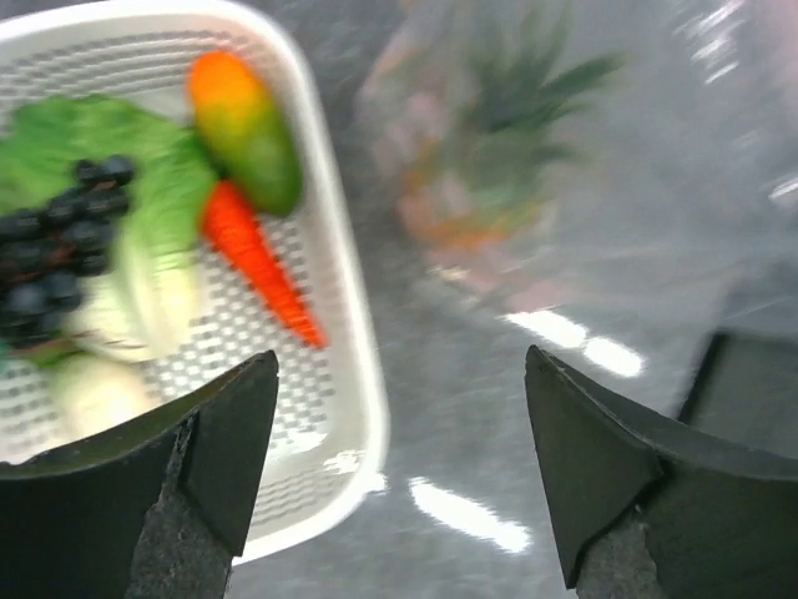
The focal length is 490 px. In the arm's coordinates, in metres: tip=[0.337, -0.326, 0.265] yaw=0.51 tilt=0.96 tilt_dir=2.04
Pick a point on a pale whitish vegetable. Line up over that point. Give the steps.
Pale whitish vegetable: at (97, 393)
Spot straight below the gripper: (388, 349)
Gap right in the image ≈ -0.195 m
Gap up in the image ≈ -0.029 m
Image right, in the arm's axes = (cos(yaw), sin(yaw)) = (cos(0.51), sin(0.51)) = (0.873, 0.488)
Image up, in the arm's axes = (-sin(yaw), cos(yaw)) = (-0.488, 0.873)
Move = gap right × image right + gap up × image up = -0.195 × (0.873, 0.488) + (-0.029) × (-0.488, 0.873) = (-0.156, -0.120) m
Goal = tip + move = (0.337, -0.326) + (-0.156, -0.120) = (0.181, -0.446) m
Length of the move = √((-0.156)² + (-0.120)²) = 0.197 m
Already lined up (within 0.02 m)? 0.197 ≥ 0.02, so no
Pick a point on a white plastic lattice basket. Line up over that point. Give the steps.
White plastic lattice basket: at (131, 49)
Spot straight below the gripper: (388, 349)
Gap right in the image ≈ -0.176 m
Gap up in the image ≈ 0.205 m
Image right, in the arm's axes = (cos(yaw), sin(yaw)) = (cos(0.51), sin(0.51)) = (0.873, 0.488)
Image up, in the arm's axes = (-sin(yaw), cos(yaw)) = (-0.488, 0.873)
Move = gap right × image right + gap up × image up = -0.176 × (0.873, 0.488) + 0.205 × (-0.488, 0.873) = (-0.254, 0.093) m
Goal = tip + move = (0.337, -0.326) + (-0.254, 0.093) = (0.083, -0.233) m
Length of the move = √((-0.254)² + 0.093²) = 0.270 m
Already lined up (within 0.02 m)? 0.270 ≥ 0.02, so no
